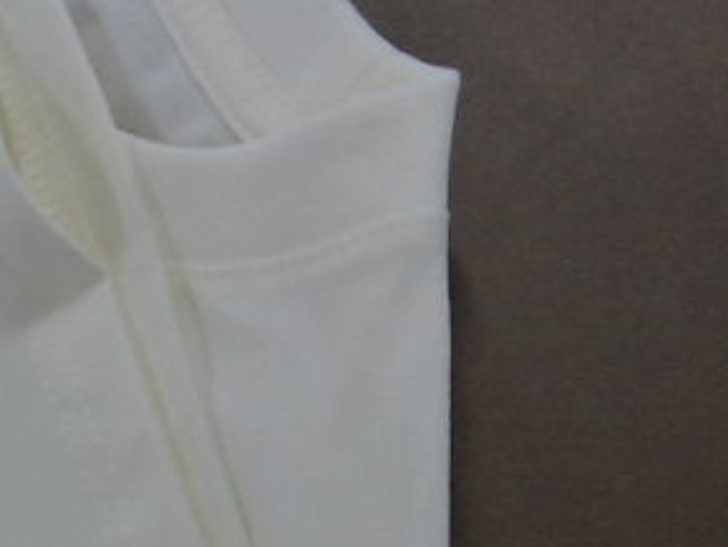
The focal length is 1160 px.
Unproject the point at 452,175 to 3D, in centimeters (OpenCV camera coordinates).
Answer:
(1.6, -1.8, 21.6)

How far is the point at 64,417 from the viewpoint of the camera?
0.210 meters

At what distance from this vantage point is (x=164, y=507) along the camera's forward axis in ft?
0.662

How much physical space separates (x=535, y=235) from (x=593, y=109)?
2.5cm

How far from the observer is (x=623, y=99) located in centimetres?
21.7

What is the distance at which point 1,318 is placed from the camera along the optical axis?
214 mm

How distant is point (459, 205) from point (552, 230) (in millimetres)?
17

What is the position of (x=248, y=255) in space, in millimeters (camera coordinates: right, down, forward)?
(-21, -3, 211)

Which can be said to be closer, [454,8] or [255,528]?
[255,528]

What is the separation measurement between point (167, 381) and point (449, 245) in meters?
0.057

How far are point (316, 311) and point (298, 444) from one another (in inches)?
0.95

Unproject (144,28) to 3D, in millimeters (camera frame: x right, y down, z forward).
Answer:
(-41, -46, 223)

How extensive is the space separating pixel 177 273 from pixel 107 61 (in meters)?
0.043

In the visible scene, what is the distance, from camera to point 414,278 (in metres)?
0.207

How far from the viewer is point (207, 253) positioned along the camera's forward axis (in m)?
0.212

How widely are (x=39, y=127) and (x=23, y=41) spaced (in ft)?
0.057

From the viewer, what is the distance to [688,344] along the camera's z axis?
8.17 inches

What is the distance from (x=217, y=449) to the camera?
8.00 inches

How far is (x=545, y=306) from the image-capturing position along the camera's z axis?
210 mm
